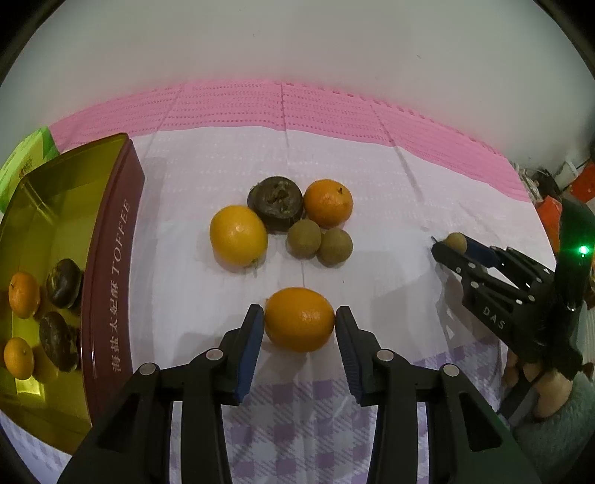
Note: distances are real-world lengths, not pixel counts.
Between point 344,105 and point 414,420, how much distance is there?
370 millimetres

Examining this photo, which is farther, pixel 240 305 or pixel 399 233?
pixel 399 233

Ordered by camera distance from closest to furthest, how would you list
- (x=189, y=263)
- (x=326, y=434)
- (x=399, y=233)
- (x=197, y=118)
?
1. (x=326, y=434)
2. (x=189, y=263)
3. (x=399, y=233)
4. (x=197, y=118)

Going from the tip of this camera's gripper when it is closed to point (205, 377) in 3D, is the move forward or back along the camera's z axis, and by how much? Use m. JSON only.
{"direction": "back", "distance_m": 0.067}

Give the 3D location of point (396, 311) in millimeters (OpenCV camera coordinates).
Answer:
(75, 45, 159)

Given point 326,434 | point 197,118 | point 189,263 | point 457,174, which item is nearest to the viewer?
point 326,434

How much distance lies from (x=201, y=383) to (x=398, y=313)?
0.14 meters

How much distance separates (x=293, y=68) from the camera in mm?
275

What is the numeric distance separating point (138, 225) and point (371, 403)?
0.20m

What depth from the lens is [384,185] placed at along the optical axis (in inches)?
8.71

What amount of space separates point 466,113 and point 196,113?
1.708 feet

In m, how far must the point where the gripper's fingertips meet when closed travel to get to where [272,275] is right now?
0.04

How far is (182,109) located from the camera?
0.766 feet

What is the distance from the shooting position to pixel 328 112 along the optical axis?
0.28 m

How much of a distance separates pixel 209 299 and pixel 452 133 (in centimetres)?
51.7

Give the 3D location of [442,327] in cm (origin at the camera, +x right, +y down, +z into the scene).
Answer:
(12.2, 6.4, 15.8)

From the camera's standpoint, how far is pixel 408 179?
23.6 cm

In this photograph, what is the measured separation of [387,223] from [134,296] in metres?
0.21

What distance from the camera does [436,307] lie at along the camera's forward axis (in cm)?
16.6

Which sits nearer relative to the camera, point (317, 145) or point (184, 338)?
point (184, 338)

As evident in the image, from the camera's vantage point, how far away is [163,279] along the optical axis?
0.452 ft

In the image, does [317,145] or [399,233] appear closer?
[399,233]

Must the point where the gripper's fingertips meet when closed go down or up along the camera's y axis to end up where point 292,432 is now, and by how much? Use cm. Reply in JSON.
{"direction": "down", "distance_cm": 7.4}

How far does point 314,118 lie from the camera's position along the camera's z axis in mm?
262

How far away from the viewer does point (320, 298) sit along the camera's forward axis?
12.3 centimetres

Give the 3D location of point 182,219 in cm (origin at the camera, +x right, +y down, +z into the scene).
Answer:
(-9.1, -2.5, 16.2)

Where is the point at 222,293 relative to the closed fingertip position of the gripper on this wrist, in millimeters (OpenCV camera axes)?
(-49, -8, 12)
